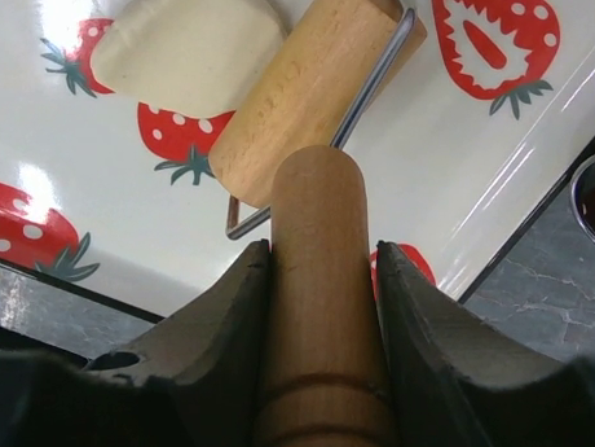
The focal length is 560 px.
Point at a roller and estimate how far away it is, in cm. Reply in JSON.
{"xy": [299, 99], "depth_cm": 20.3}
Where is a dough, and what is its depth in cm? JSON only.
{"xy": [184, 51], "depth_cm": 22.1}
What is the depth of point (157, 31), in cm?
21.6
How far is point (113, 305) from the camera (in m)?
0.304
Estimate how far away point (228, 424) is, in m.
0.073
